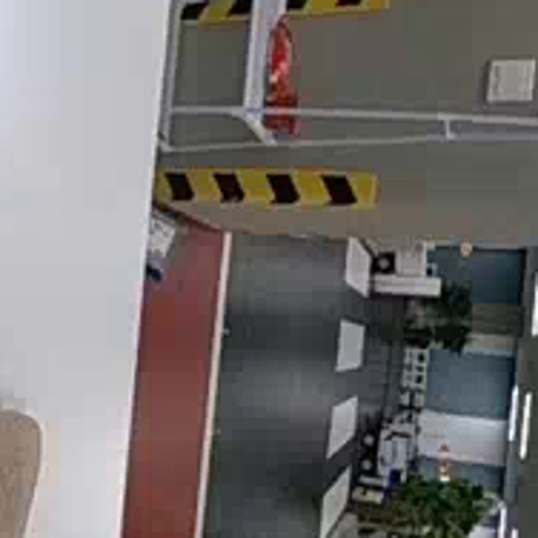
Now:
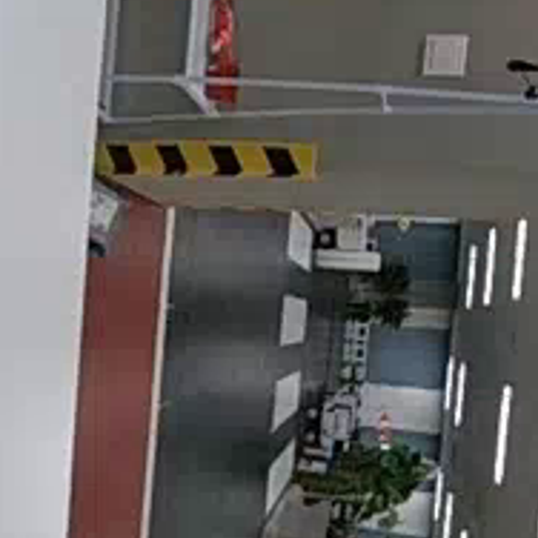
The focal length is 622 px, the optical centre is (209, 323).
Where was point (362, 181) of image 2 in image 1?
[422, 209]
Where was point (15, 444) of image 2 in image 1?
[65, 488]
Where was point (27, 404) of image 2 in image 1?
[77, 448]
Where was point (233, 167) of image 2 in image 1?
[290, 195]
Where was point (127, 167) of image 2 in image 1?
[184, 194]
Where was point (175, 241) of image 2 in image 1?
[232, 266]
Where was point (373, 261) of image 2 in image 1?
[433, 287]
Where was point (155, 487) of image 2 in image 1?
[207, 514]
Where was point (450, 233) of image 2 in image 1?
[515, 258]
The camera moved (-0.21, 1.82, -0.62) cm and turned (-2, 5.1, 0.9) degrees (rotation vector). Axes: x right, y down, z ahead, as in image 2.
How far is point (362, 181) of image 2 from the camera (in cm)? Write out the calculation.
Match in image 1: (422, 209)
Lens distortion: small
With the camera's turn undone = (422, 209) rotated by (2, -5.1, -0.9) degrees = (361, 187)
Disparity in y = 187 - 181 = 6 px, too small to triangulate
Depth ≈ 207.5 cm
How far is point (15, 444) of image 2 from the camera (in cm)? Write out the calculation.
Match in image 1: (65, 488)
Lens distortion: small
With the camera's turn undone = (65, 488) rotated by (2, -5.1, -0.9) degrees = (9, 471)
Disparity in y = 471 - 444 = 27 px
Pixels from centre = 471 - 323 = 148 px
Depth = (focal length · move down - pixels from centre · move ahead) / disparity = (622 · 1.82 - 148 · (-0.62)) / 27 = (1132.04 - (-91.76)) / 27 = 1223.8 / 27 = 45.3 cm
